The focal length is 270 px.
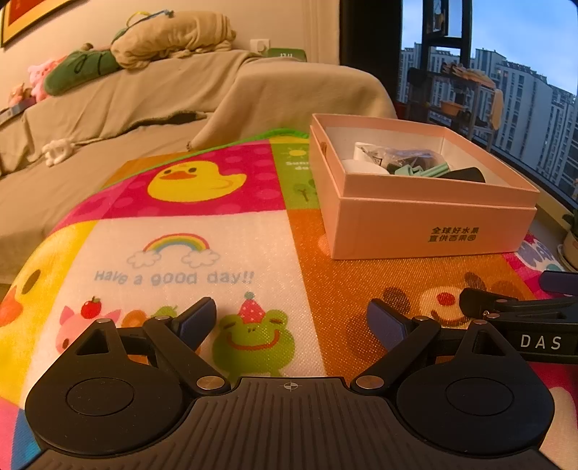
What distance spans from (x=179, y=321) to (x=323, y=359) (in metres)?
0.077

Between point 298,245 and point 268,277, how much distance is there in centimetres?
4.1

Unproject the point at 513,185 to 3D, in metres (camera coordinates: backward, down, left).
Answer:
(-0.196, -0.053, -0.223)

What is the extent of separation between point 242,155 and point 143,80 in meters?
0.799

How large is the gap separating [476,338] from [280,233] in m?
0.170

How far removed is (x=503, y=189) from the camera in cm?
16.0

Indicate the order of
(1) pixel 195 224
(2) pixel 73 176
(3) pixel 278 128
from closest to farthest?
(1) pixel 195 224
(3) pixel 278 128
(2) pixel 73 176

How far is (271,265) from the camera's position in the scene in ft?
0.625

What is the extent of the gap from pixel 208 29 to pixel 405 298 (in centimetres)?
105.0

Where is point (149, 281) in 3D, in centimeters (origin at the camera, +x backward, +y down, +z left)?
(-17.2, 3.0, 9.9)

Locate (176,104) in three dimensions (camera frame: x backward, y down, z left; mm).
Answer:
(-851, -499, 422)

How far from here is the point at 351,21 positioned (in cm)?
57.3

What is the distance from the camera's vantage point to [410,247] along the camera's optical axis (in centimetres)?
18.8

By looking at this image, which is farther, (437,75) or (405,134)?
(437,75)

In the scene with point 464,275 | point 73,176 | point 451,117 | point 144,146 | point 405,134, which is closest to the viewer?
point 464,275

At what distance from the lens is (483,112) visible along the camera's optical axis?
1598 millimetres

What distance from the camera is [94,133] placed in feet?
2.703

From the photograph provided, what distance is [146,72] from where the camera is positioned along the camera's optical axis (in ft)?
2.522

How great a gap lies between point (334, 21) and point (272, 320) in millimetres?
801

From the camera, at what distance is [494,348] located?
6.6cm

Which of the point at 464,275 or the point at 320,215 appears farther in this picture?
the point at 320,215

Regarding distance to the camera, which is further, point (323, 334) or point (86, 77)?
point (86, 77)

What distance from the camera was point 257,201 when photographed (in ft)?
0.863
